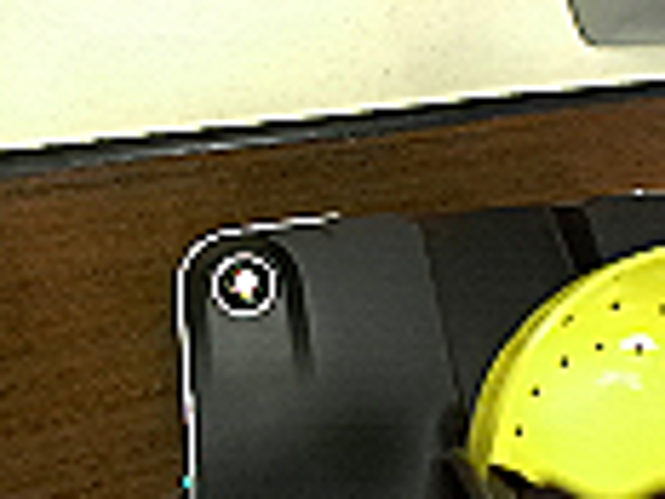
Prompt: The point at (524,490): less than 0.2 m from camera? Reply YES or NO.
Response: YES

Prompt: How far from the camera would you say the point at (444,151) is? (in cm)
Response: 77.6 cm.

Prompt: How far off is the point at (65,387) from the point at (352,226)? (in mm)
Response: roughly 399 mm

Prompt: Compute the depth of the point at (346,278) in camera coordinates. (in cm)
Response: About 48.1 cm from the camera.

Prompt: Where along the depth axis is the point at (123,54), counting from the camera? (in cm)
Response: It's about 81.1 cm away.

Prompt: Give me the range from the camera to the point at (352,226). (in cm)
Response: About 49.8 cm.

